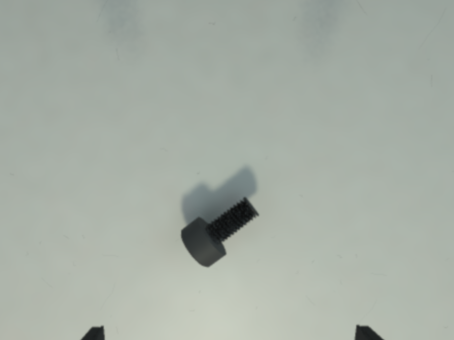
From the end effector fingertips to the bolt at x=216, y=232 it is 11 centimetres.
